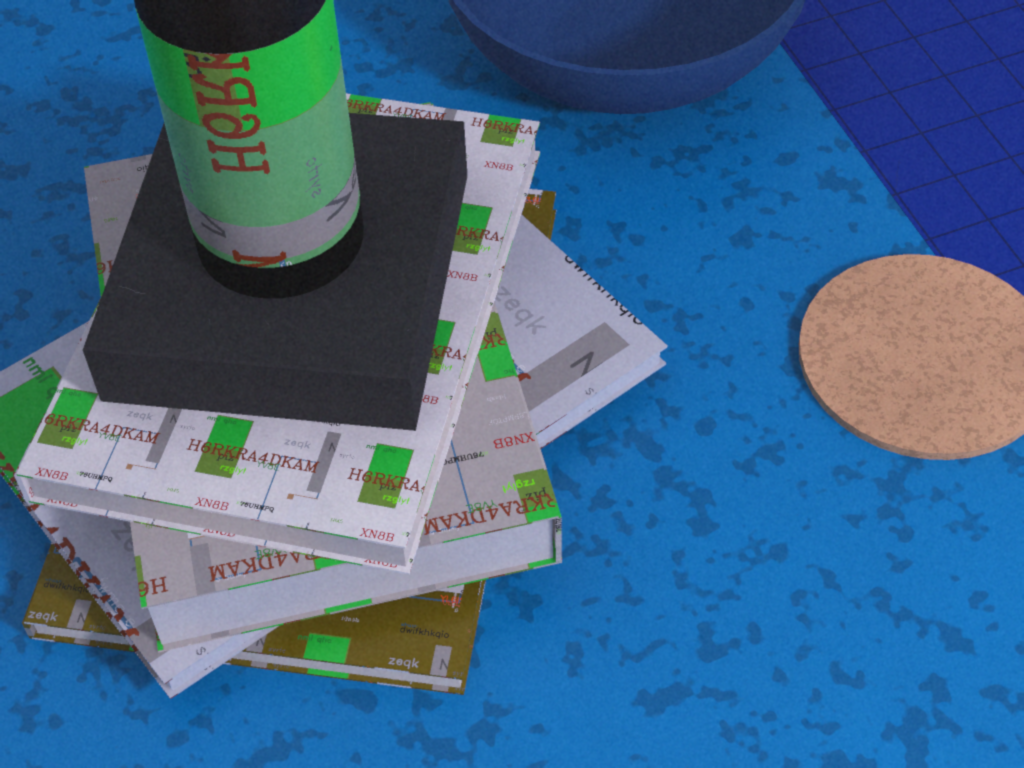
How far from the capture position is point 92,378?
0.567 metres

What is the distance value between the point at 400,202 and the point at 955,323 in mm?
222

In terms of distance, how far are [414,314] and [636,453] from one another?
12.1 centimetres

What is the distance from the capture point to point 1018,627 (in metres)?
0.579

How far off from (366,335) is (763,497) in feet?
0.534

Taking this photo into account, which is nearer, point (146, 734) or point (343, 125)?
point (343, 125)

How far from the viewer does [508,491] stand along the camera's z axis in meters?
0.556

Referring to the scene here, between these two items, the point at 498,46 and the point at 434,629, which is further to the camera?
the point at 498,46

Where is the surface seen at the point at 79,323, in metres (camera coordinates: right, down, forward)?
(-0.167, -0.023, 0.669)

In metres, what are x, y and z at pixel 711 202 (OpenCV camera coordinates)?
(0.080, -0.073, 0.699)

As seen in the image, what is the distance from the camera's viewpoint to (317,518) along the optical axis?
1.745 feet

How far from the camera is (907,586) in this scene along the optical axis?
1.935ft

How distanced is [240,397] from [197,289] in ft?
0.122

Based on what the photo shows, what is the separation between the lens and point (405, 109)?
64.0 cm

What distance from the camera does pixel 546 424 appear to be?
1.990ft

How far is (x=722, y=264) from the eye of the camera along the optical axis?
679mm

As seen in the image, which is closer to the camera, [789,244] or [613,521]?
[613,521]
